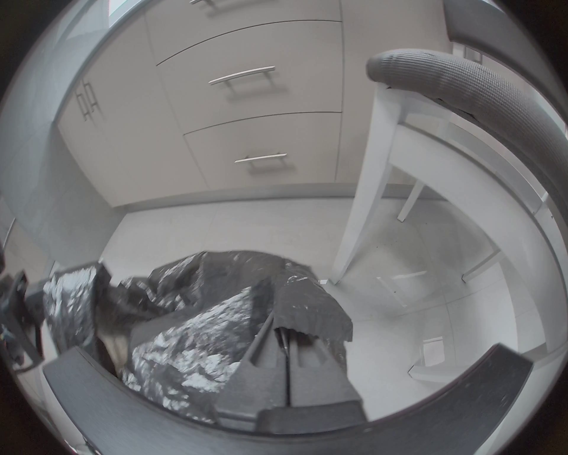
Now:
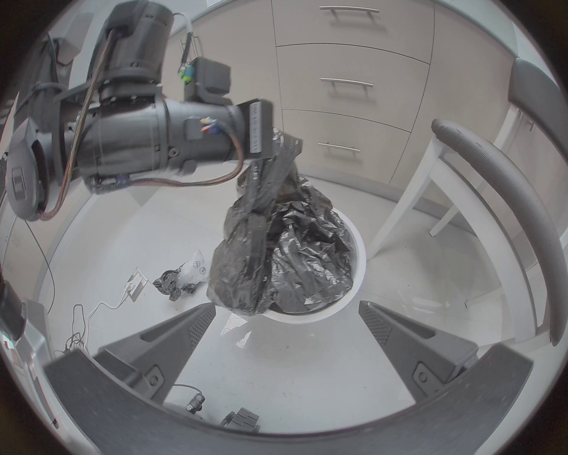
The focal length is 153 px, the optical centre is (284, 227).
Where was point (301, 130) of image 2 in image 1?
[212, 152]
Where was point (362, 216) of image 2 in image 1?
[316, 228]
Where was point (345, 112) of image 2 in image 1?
[253, 113]
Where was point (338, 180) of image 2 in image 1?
[278, 195]
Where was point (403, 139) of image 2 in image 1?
[335, 123]
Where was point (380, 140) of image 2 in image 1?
[307, 134]
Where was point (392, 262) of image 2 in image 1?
[367, 272]
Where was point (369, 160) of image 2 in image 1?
[302, 162]
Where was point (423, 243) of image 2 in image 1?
[395, 233]
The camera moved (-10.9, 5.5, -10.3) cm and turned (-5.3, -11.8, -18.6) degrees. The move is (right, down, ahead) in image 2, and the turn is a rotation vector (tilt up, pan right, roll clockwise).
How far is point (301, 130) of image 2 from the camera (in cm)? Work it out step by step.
In image 1: (212, 152)
Lens distortion: too large to triangulate
Depth by eye ≈ 52.3 cm
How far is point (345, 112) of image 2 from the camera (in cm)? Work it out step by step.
In image 1: (253, 113)
Lens distortion: too large to triangulate
Depth by eye ≈ 40.5 cm
